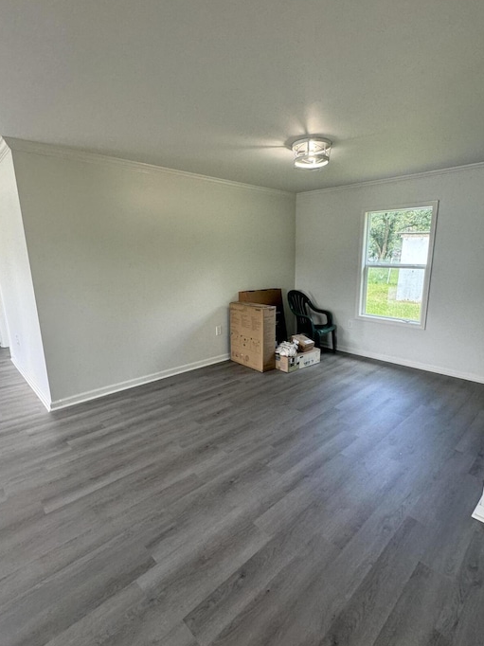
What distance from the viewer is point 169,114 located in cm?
220

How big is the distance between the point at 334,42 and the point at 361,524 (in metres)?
2.42

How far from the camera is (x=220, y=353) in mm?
4545

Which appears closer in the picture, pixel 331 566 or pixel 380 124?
pixel 331 566

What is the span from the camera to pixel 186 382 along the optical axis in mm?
3826

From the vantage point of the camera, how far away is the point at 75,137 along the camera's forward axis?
270 centimetres

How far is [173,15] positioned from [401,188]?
3483mm

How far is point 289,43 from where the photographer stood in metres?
1.45

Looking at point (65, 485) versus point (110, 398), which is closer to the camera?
point (65, 485)

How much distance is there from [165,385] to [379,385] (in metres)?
2.46

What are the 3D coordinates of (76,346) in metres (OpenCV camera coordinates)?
(-1.63, 0.23, 3.29)

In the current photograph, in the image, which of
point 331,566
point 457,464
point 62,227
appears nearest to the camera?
point 331,566

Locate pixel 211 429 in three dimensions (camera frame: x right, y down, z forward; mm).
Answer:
(-250, 916, 2762)

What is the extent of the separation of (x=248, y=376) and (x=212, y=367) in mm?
591

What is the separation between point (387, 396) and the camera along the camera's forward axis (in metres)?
3.27

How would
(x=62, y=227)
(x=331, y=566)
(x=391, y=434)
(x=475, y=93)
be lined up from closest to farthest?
(x=331, y=566)
(x=475, y=93)
(x=391, y=434)
(x=62, y=227)

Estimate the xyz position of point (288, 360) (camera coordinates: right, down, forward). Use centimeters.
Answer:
(60, 47, 402)

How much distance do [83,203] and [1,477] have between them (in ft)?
7.80

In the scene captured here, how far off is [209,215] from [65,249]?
5.74 feet

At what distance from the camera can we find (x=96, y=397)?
3.45 m

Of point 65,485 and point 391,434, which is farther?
point 391,434

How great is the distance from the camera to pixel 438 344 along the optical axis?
12.6ft

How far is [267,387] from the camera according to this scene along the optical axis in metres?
3.58
